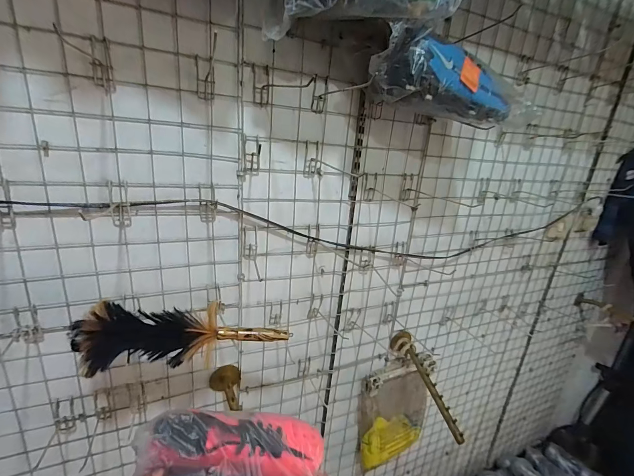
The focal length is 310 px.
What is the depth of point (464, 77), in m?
0.500
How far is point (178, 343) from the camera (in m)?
0.477
